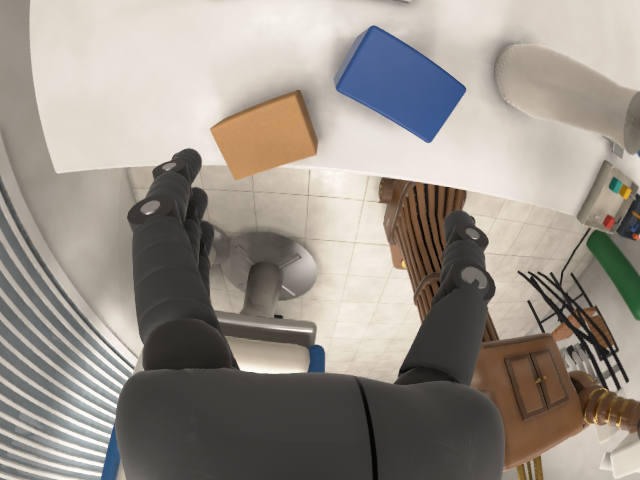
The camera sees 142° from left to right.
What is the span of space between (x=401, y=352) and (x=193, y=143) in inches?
118.66

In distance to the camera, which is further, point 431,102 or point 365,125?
point 365,125

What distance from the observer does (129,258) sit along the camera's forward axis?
4.758 feet

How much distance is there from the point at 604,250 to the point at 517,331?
1.68 m

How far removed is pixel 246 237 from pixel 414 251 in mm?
1050

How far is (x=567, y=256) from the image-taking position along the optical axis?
5.577ft

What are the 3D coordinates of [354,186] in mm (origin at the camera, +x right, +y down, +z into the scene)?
(192, -298, 1405)

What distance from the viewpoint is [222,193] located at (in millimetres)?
1452

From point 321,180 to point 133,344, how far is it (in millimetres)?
1767

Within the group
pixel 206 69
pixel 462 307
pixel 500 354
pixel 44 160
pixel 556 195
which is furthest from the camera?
pixel 44 160

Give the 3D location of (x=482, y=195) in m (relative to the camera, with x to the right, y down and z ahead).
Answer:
(1.023, -0.280, 1.386)

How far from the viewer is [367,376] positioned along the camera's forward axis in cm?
324.5

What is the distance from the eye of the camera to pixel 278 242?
163.5cm

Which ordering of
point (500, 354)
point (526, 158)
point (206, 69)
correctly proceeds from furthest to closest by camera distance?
point (500, 354), point (526, 158), point (206, 69)

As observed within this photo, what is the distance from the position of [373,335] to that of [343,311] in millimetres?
555

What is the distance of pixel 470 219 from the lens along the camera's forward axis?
0.12 metres

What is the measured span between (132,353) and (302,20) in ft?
6.93

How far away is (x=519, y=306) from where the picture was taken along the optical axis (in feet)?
7.18

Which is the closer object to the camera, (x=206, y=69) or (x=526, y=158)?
(x=206, y=69)

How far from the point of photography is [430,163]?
15.65 inches

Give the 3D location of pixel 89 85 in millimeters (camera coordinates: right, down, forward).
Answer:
(-439, -294, 285)

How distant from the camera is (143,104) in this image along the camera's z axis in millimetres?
330

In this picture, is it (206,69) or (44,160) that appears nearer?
(206,69)
